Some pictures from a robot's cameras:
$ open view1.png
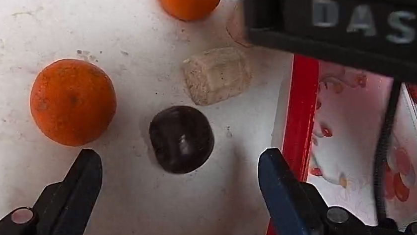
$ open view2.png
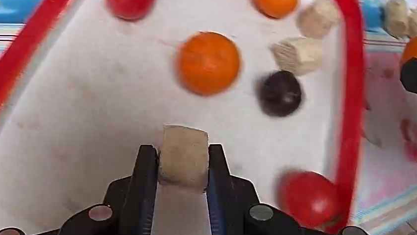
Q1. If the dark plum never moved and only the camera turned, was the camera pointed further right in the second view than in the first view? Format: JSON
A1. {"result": "no"}

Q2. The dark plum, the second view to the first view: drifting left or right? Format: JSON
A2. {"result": "left"}

